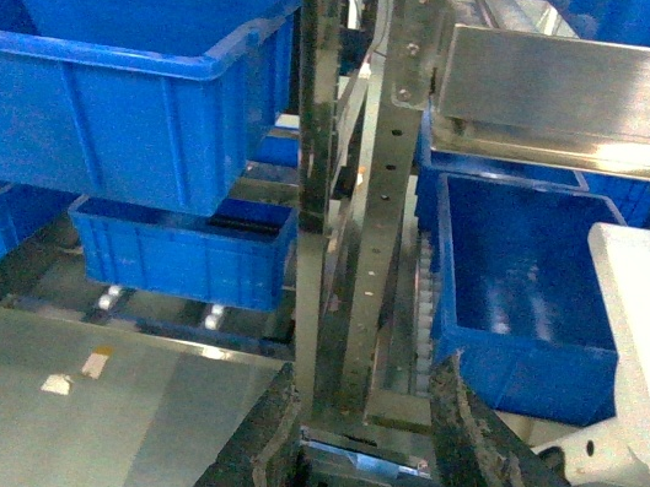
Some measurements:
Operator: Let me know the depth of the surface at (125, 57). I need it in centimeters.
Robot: 42.7 cm
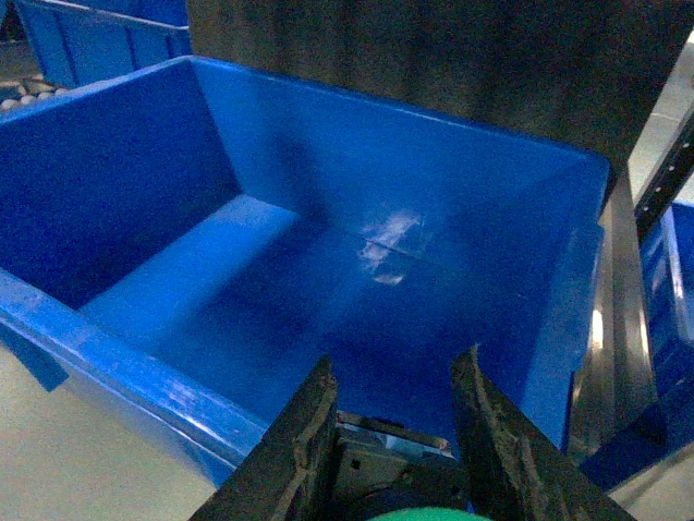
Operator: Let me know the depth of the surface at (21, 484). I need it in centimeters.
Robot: 31.1 cm
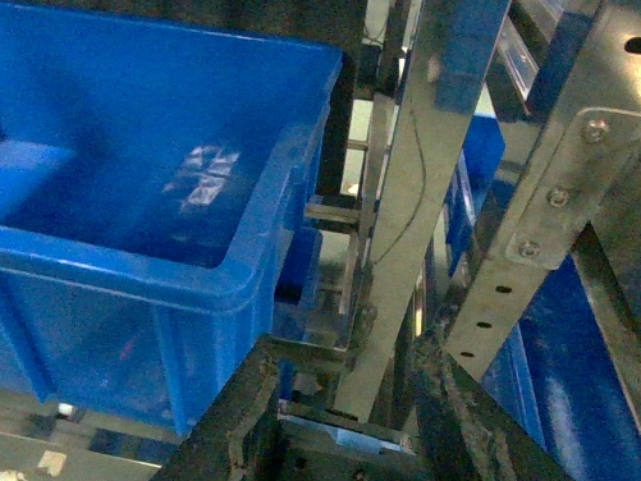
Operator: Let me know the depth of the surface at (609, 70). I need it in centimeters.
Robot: 26.3 cm
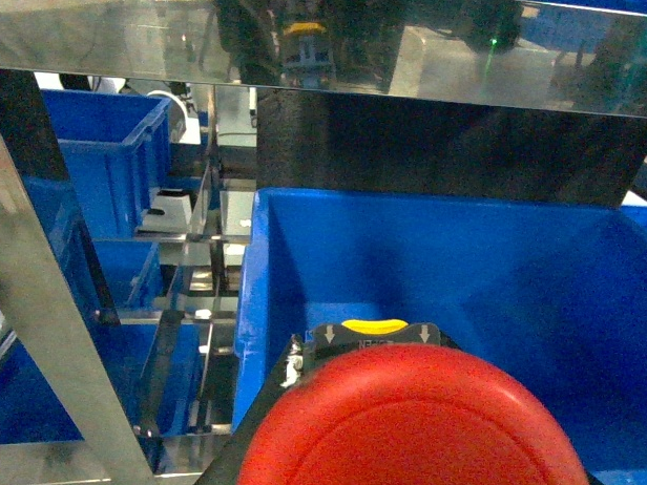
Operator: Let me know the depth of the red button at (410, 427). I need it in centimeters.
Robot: 6.5 cm
